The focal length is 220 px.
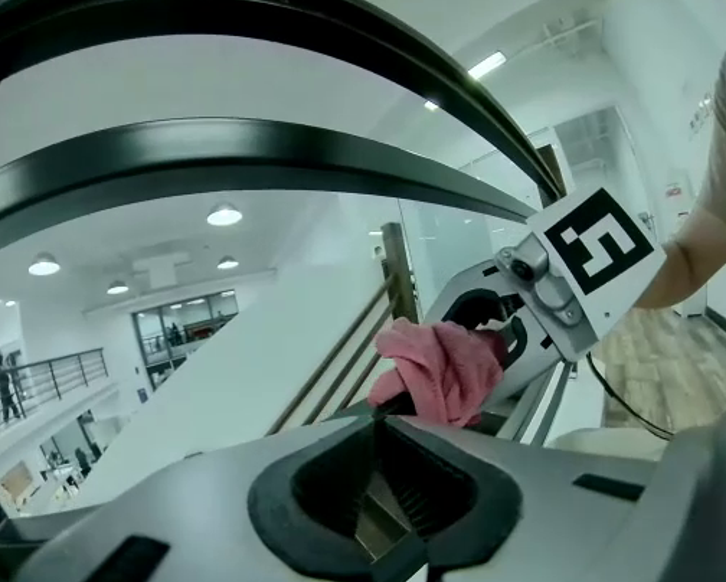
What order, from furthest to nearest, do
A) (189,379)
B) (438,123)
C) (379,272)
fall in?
(438,123) → (379,272) → (189,379)

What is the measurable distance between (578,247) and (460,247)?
3.86 m

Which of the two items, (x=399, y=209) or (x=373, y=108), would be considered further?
(x=399, y=209)

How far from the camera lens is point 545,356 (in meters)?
0.13

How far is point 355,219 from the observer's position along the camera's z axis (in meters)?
3.29

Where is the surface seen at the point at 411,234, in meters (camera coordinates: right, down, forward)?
(0.890, -1.075, 3.969)

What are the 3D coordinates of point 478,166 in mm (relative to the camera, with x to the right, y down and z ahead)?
(1821, -2055, 3014)

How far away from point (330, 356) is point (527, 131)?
391.2 cm

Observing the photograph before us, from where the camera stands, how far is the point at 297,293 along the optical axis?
5.461ft

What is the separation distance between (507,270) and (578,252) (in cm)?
5.6

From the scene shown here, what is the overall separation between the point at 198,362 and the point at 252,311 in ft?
1.71

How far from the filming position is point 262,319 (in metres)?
1.52

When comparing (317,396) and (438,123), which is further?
(438,123)

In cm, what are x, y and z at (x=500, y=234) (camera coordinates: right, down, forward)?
(210.6, -92.0, 297.1)

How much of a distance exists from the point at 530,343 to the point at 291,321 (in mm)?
1628

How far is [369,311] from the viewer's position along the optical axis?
1923 millimetres

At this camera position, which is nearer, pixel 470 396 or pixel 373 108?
pixel 470 396

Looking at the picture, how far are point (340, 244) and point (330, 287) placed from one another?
5.811 feet

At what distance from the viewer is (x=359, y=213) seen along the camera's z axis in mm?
3331

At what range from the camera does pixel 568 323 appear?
0.12 m

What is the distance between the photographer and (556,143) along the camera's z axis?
2.02 meters

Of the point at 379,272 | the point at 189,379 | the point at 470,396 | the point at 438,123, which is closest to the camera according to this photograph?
the point at 470,396

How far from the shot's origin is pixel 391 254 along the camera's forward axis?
2125 millimetres
